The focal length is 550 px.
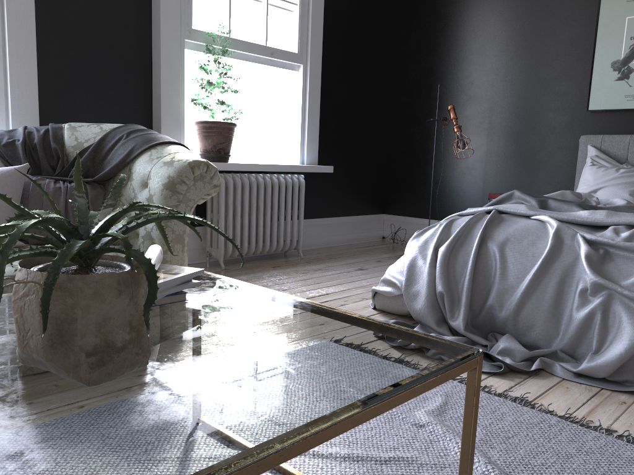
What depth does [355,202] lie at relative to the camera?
6.53m

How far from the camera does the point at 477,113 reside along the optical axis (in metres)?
5.98

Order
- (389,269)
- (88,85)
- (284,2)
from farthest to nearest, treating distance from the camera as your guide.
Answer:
1. (284,2)
2. (88,85)
3. (389,269)

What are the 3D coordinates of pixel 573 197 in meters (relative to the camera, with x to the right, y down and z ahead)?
(1.82, -0.36, 3.90)

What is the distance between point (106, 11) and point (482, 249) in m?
3.25

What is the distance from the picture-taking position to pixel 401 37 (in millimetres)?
6563

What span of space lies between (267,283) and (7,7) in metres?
2.54

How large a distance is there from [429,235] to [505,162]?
9.40 ft

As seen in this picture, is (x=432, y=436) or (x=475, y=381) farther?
(x=432, y=436)

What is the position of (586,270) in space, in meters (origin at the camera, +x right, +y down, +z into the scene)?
(1.30, 0.11, 2.65)

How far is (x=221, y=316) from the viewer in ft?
4.47

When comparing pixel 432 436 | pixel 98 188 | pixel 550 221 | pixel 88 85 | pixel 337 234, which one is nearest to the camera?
pixel 432 436

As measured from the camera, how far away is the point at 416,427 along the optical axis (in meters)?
2.00

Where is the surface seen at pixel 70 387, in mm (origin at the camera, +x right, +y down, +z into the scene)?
(-411, 232, 916)

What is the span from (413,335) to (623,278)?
70.8 inches

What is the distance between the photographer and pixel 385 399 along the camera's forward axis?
37.3 inches

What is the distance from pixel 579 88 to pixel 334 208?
2741 mm

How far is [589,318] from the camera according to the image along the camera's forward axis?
259 centimetres

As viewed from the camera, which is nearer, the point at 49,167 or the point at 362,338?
the point at 362,338

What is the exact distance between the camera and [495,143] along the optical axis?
5.87 meters

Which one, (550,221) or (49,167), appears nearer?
(550,221)

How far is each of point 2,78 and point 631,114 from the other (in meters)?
5.08

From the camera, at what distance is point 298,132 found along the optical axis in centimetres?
560
